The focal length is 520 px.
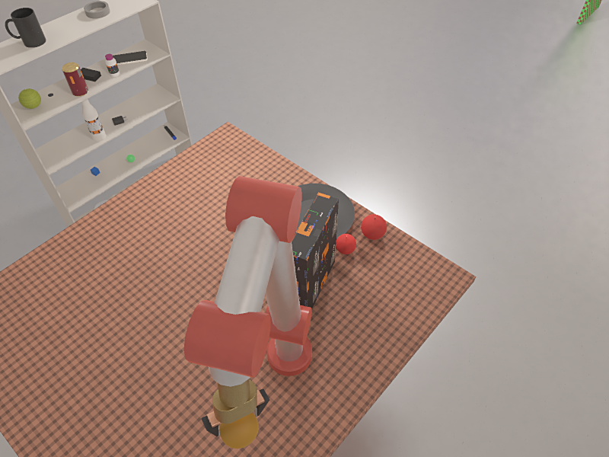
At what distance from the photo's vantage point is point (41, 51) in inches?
74.89

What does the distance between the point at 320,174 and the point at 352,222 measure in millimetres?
1301

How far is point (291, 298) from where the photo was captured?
1.020 m

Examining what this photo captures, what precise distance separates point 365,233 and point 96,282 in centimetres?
79.0

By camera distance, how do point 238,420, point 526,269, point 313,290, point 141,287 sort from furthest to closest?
point 526,269, point 141,287, point 313,290, point 238,420

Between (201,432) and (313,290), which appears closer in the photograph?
(201,432)

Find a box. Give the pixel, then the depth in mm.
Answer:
(315, 247), 1235 mm

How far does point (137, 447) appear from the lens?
119.5cm

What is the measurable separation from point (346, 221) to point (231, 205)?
0.874m

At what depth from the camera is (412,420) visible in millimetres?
2004

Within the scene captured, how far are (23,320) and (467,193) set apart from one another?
2.160 metres

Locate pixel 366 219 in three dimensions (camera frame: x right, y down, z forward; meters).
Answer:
(0.184, -0.026, 1.537)

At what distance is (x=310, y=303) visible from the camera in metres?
1.375

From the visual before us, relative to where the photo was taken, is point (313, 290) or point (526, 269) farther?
point (526, 269)

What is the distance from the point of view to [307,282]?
4.180ft

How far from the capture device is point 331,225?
4.352 ft

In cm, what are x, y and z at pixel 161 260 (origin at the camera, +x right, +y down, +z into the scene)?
(-42.3, 9.5, 152.9)

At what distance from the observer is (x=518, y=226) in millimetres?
2610
